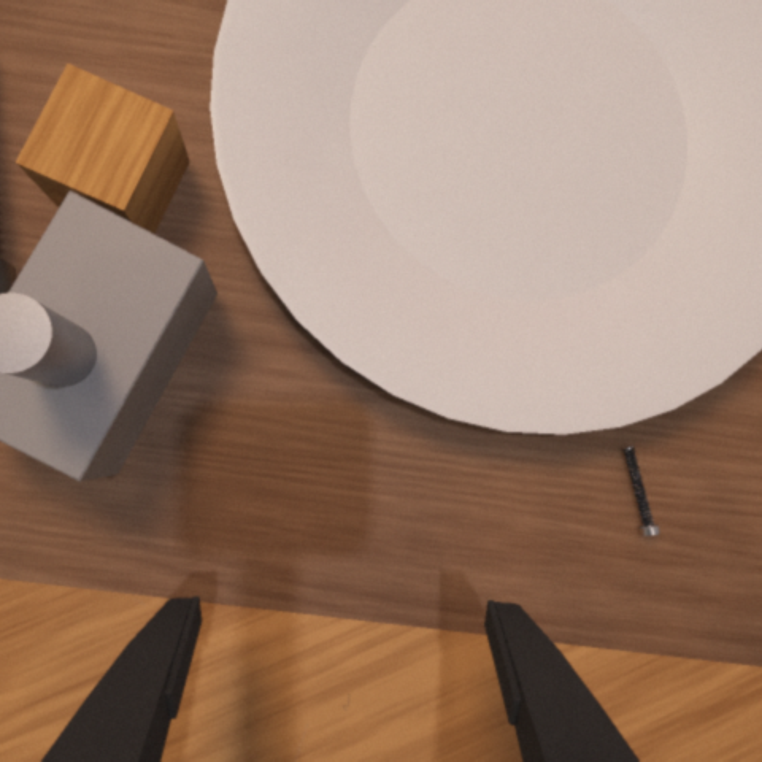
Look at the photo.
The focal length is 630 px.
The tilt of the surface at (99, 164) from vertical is 90°.
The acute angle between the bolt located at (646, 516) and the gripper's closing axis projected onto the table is 77°.
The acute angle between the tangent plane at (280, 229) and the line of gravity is 72°.
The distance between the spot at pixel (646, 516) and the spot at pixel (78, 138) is 21.5cm.
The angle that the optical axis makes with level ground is 79°.
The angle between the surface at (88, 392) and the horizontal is 0°.
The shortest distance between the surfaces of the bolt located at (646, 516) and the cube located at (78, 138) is 17.5cm.
